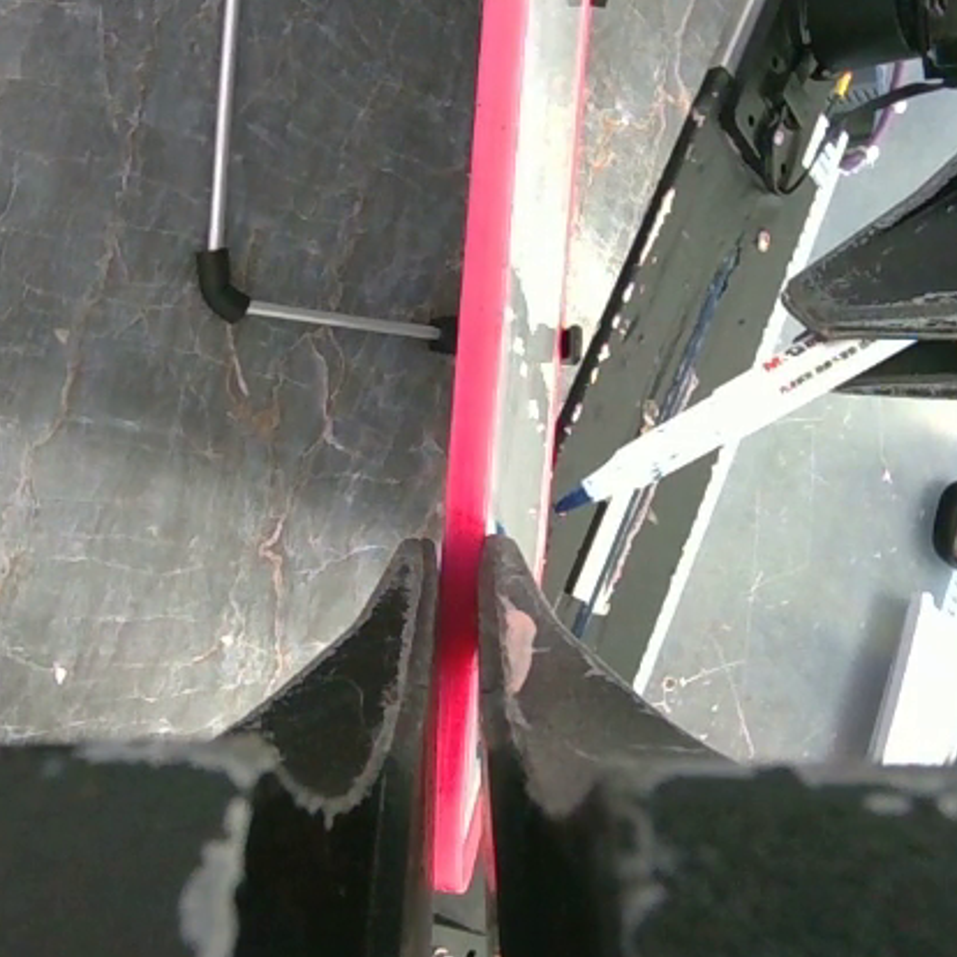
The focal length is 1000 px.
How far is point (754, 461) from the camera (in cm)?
57.3
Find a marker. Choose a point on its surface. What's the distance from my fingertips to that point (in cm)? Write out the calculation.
Where the fingertips would meet: pixel (457, 561), depth ~ 14.9 cm
Marker: pixel (819, 364), depth ~ 17.6 cm
Ahead = object depth - fingertip depth = 17.6 - 14.9 = 2.7 cm
Right of the fingertips ~ 6.4 cm
Down from the fingertips ~ -3.1 cm
Distance = sqrt(ahead**2 + right**2 + down**2) = sqrt(2.7**2 + 6.4**2 + (-3.1)**2) = 7.6 cm
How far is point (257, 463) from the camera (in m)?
0.35
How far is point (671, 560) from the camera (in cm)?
52.7
